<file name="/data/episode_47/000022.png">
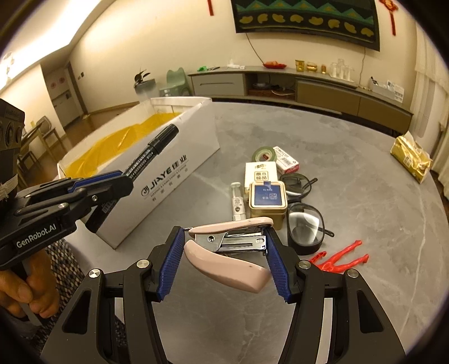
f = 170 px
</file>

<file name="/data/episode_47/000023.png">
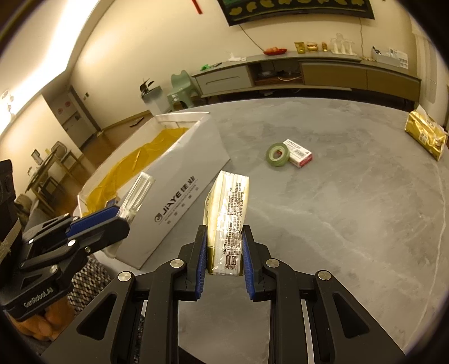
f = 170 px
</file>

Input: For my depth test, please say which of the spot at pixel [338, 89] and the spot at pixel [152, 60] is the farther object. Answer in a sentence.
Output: I'd go with the spot at pixel [152, 60].
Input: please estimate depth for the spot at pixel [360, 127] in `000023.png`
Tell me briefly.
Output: Around 304 mm.
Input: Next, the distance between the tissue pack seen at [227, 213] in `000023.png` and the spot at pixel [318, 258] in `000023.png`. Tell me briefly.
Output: Best guess: 165 mm.
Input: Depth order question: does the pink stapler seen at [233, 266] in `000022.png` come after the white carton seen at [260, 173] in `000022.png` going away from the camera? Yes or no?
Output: No.
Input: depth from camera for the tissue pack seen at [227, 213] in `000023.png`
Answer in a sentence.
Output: I'd estimate 114 mm.
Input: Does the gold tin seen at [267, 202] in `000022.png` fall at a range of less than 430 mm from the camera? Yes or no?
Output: Yes.
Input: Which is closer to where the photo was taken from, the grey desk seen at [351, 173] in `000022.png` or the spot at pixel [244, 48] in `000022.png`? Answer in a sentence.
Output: Pretty sure it's the grey desk seen at [351, 173] in `000022.png`.
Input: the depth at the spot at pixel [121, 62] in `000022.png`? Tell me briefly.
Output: 2086 mm, roughly.
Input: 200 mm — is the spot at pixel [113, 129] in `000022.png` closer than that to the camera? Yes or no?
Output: No.
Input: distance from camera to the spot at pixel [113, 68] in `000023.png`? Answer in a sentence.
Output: The camera is 2191 mm from the spot at pixel [113, 68] in `000023.png`.
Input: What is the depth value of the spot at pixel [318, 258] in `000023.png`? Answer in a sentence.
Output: I'd estimate 189 mm.
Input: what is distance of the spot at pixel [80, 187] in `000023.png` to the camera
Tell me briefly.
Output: Approximately 2079 mm.
